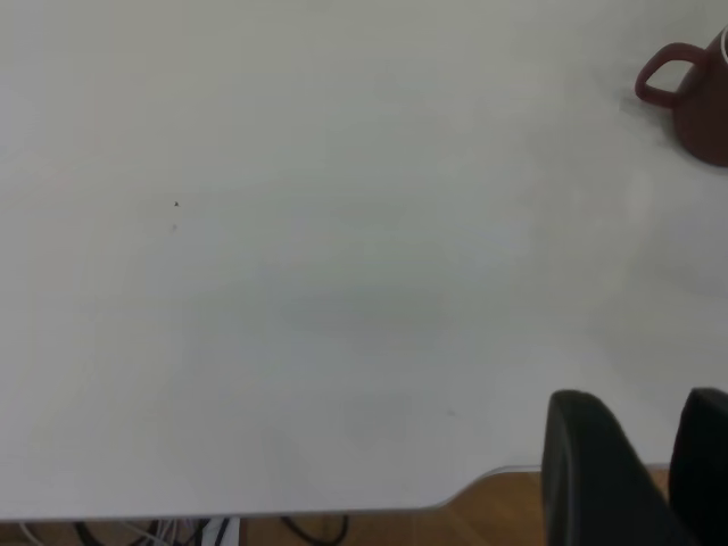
In camera coordinates, the spot at pixel column 344, row 498 has a depth of 0.459m.
The spot at pixel column 251, row 241 has a depth from the camera of 0.546m.
Taking depth into account, the spot at pixel column 251, row 241 and the spot at pixel column 162, row 250 are 0.070m apart.
Of the spot at pixel column 404, row 117 and the spot at pixel column 609, row 329, the one with the larger depth is the spot at pixel column 404, row 117.
From the lens, the spot at pixel column 71, row 449 is about 0.477m away.
The segment joining the spot at pixel column 609, row 329 and the spot at pixel column 668, row 191 has a length of 0.134m.
